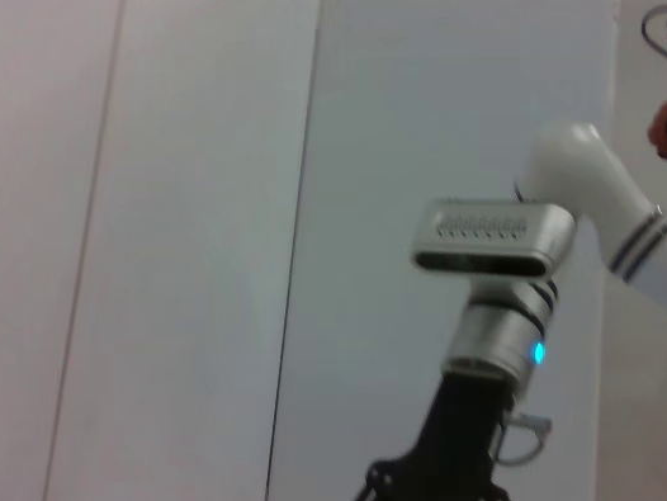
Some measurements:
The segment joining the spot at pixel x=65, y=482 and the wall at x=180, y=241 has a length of 24.9 centimeters.
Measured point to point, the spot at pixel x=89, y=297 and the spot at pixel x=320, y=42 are 55.8 centimeters apart.
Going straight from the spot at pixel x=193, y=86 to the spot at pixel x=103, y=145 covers 15.7 centimeters.
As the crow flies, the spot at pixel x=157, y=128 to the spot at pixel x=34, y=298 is 21.4 centimeters.
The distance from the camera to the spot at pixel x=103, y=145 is 65.4 centimeters.
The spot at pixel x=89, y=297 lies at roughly 64.3 centimeters from the camera.
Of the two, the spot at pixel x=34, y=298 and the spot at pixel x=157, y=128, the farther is the spot at pixel x=157, y=128.
